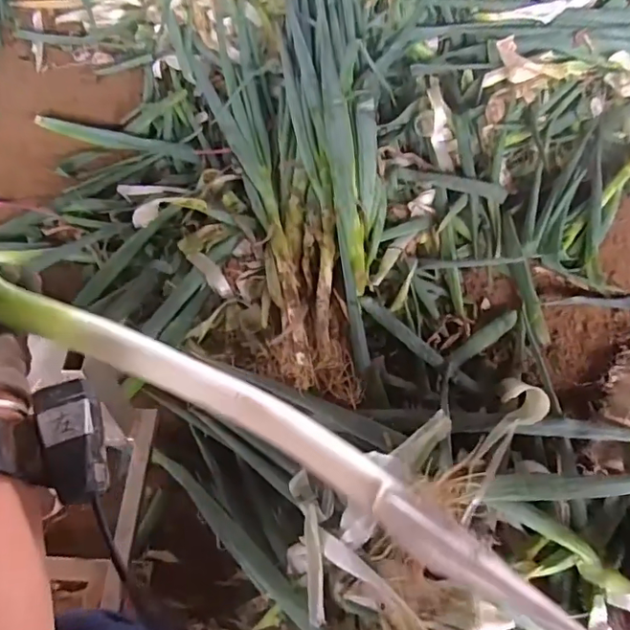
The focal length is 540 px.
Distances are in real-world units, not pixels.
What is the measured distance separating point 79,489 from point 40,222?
0.921 meters

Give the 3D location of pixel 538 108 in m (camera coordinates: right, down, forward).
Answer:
(0.501, -0.461, 1.215)

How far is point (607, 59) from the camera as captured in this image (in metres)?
1.219

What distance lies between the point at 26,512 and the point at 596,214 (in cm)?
113.5

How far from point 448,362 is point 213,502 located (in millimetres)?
433

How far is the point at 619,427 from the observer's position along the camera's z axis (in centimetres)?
82.9

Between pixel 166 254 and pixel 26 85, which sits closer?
pixel 166 254

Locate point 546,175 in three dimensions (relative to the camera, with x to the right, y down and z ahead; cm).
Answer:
(47.8, -28.6, 111.6)

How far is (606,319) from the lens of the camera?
1010mm

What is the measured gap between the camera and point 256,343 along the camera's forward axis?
0.917m

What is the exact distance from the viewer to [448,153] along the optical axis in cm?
117.9

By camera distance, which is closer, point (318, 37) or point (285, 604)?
point (285, 604)

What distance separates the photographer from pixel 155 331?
920 mm

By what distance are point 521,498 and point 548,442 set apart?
13.3 centimetres

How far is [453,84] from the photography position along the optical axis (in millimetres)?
1266

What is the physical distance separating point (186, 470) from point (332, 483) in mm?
509

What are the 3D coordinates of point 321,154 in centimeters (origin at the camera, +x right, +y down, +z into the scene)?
(1.2, -30.5, 103.7)

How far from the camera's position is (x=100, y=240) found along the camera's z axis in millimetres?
1022

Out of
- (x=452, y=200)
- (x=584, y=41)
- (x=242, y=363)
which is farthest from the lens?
(x=584, y=41)

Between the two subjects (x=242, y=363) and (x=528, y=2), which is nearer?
(x=242, y=363)

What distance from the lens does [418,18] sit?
128.2 cm

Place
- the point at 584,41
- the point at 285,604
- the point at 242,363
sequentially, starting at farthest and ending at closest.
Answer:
1. the point at 584,41
2. the point at 242,363
3. the point at 285,604

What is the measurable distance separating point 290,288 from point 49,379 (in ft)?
1.442
